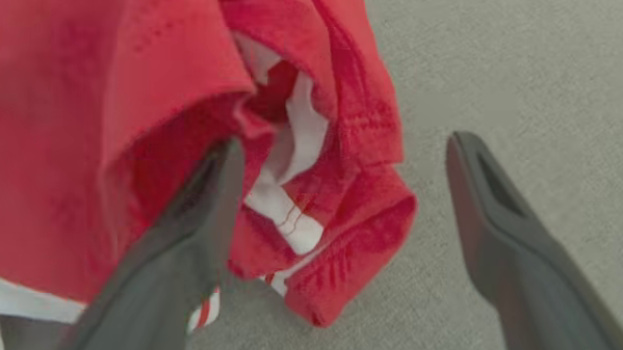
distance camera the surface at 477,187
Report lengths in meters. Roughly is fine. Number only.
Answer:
0.09
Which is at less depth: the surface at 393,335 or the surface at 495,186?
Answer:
surface at 495,186
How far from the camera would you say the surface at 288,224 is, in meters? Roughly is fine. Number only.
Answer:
0.15
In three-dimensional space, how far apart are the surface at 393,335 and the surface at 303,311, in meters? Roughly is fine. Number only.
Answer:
0.03
